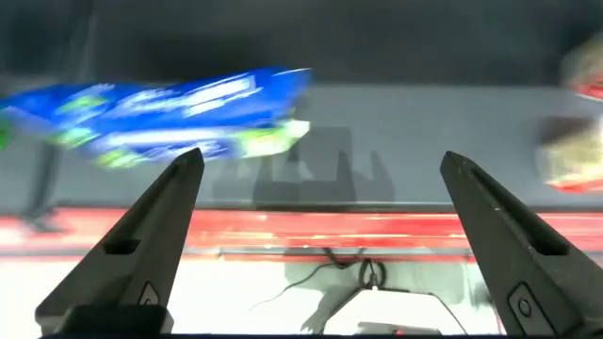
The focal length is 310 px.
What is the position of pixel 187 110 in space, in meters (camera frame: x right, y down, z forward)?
(-0.079, -0.045, 0.217)

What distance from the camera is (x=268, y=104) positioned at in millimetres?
219

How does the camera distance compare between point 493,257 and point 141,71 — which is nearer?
point 493,257

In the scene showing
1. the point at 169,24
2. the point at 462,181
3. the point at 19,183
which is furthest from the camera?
the point at 169,24

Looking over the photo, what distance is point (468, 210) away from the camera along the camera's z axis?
0.107 metres

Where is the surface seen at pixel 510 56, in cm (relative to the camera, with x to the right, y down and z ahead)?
(24.4, -13.7, 35.7)

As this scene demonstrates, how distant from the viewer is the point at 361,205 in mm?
306

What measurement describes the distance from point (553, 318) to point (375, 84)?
0.303 metres

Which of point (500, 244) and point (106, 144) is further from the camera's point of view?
point (106, 144)

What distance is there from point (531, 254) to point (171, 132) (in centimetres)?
22.1

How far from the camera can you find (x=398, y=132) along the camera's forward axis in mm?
328

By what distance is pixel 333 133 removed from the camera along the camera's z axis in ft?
1.062

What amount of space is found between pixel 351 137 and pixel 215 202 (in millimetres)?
154

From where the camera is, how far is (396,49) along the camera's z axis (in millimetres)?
354

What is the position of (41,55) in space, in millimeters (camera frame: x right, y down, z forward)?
(-283, -131, 335)

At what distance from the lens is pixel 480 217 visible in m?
0.100

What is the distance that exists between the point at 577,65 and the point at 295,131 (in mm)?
327

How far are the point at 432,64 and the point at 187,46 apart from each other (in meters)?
0.279

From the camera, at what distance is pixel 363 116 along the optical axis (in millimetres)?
331

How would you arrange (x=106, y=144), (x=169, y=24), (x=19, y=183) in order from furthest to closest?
1. (x=169, y=24)
2. (x=19, y=183)
3. (x=106, y=144)

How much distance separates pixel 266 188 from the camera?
12.02 inches

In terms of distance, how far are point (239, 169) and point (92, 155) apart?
0.147 m
